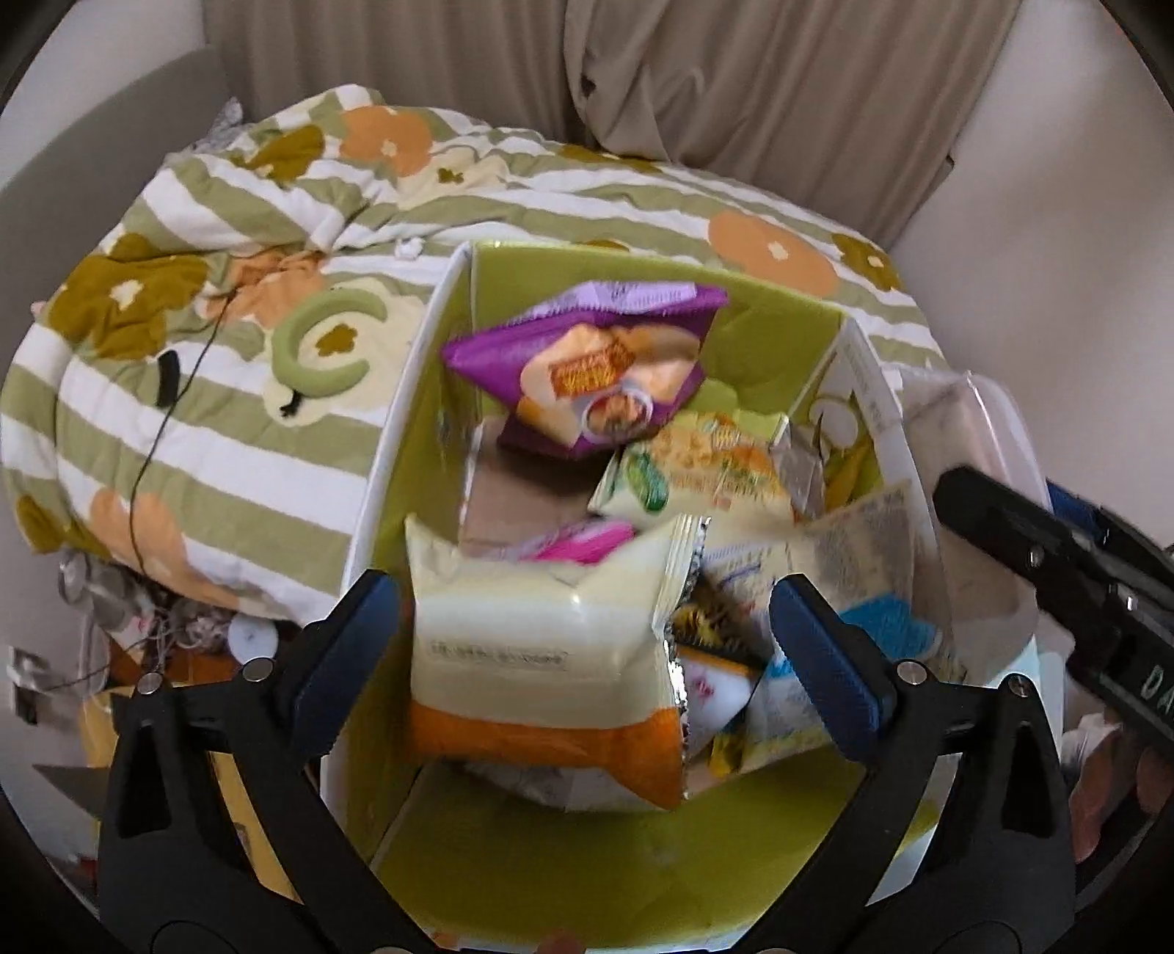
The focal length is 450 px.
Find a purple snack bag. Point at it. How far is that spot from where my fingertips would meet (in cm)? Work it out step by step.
Where the fingertips would meet: pixel (585, 566), depth ~ 13.1 cm
Purple snack bag: pixel (596, 365), depth ~ 20.9 cm
Forward = object depth - fingertip depth = 20.9 - 13.1 = 7.8 cm
Right of the fingertips ~ 0.5 cm
Down from the fingertips ~ -7.3 cm
Distance = sqrt(forward**2 + right**2 + down**2) = sqrt(7.8**2 + 0.5**2 + (-7.3)**2) = 10.7 cm
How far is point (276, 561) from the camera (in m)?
0.416
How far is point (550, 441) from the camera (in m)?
0.234
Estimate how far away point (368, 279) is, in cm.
60.7
